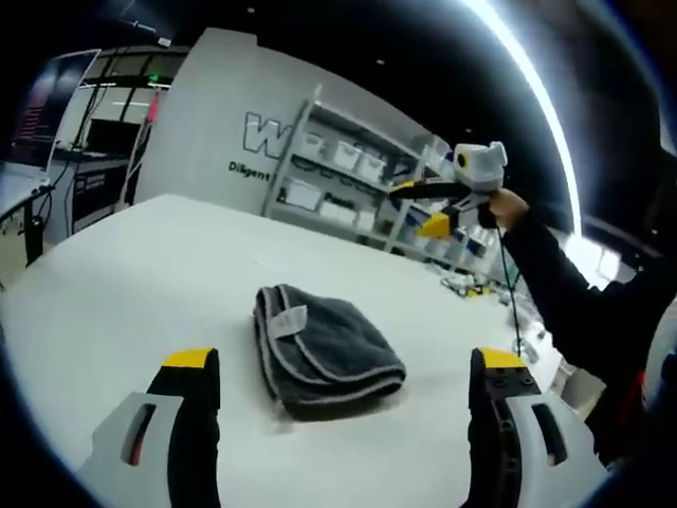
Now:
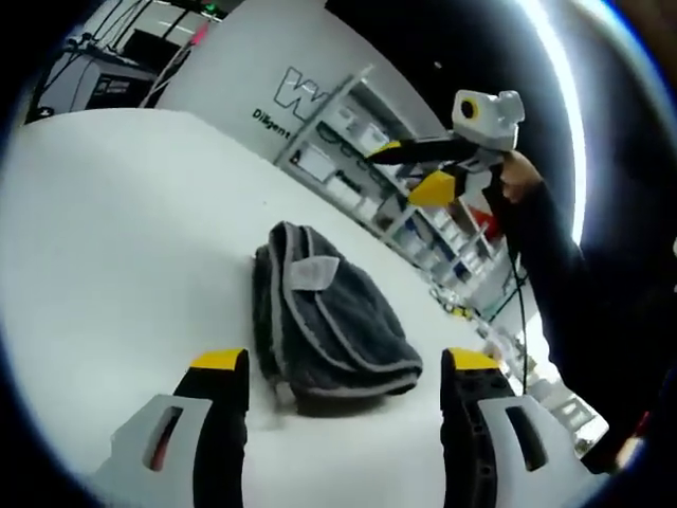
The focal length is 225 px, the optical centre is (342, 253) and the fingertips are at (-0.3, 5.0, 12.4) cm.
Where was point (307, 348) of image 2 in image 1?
[288, 375]
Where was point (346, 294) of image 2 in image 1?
[323, 328]
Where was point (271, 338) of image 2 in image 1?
[265, 372]
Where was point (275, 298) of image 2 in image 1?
[264, 346]
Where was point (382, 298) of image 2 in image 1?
[362, 319]
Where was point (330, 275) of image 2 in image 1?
[302, 320]
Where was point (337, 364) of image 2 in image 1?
[313, 382]
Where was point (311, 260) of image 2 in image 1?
[285, 313]
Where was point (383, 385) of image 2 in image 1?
[361, 390]
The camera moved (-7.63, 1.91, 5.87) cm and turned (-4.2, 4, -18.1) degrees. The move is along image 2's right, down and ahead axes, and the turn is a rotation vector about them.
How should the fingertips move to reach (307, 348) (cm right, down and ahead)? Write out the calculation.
Match in image 1: (288, 375)
Lens distortion: too large to triangulate
Estimated depth ≈ 14.1 cm
Right of the camera ≈ -2.3 cm
Down from the camera ≈ 6.4 cm
From the fingertips = (right, down, depth) − fingertips = (-2.3, 6.4, 14.1) − (-0.3, 5.0, 12.4) = (-2.0, 1.4, 1.7) cm
Would closing now pinch that exact spot? no
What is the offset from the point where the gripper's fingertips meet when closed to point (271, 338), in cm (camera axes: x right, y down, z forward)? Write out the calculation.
Match in image 1: (265, 372)
Lens distortion: too large to triangulate
Estimated depth ≈ 14.1 cm
Right of the camera ≈ -4.8 cm
Down from the camera ≈ 5.8 cm
From the fingertips = (right, down, depth) − fingertips = (-4.8, 5.8, 14.1) − (-0.3, 5.0, 12.4) = (-4.5, 0.8, 1.7) cm
Would closing now pinch that exact spot? no
